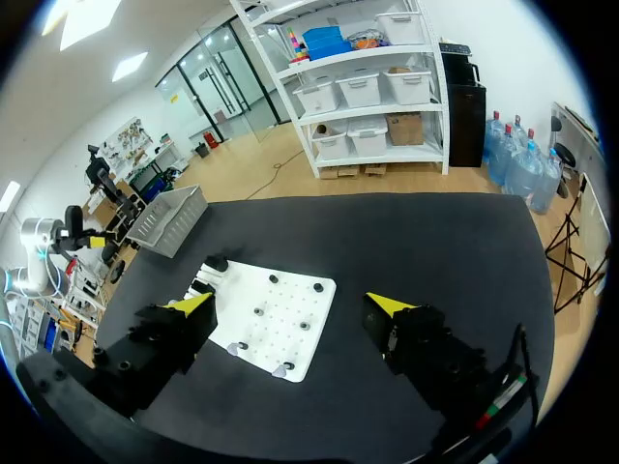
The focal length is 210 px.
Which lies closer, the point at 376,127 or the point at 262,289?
the point at 262,289

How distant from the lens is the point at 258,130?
358.4cm

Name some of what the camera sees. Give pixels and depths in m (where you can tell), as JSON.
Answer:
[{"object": "board", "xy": [291, 320], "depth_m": 0.271}, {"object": "grey box", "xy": [169, 217]}]

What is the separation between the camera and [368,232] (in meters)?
0.329

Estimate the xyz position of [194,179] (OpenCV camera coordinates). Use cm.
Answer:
(-180.3, -81.7, 323.0)

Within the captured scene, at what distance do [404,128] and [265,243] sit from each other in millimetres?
1516

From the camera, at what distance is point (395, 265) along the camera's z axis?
271 mm

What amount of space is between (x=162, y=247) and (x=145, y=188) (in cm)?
381.8

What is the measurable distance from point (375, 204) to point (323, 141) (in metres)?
1.339

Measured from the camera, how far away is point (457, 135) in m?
1.083

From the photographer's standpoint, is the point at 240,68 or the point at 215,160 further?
the point at 215,160

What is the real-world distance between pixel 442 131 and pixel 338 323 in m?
1.554

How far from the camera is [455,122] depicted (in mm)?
1022

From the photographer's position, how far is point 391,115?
4.240 feet

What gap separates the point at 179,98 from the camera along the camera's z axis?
3.370 metres

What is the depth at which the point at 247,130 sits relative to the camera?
3.844 metres

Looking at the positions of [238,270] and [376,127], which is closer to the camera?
[238,270]

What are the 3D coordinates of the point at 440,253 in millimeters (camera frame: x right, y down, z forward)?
(213, 42, 249)
